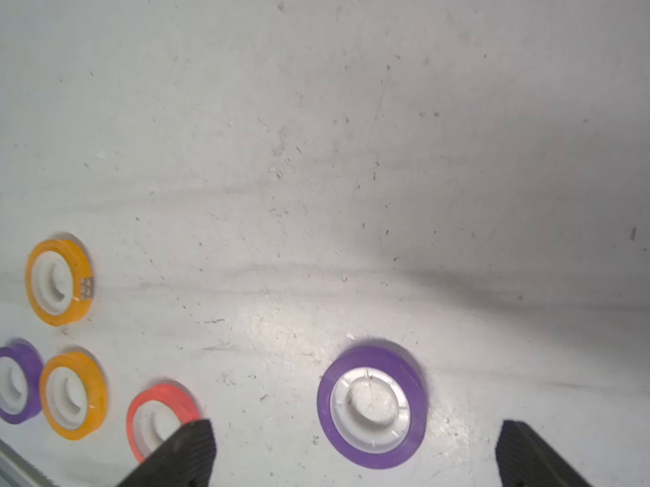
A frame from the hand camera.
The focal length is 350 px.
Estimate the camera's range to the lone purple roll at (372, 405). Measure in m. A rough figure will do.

around 0.18m

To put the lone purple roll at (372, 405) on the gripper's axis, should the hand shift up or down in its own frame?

down

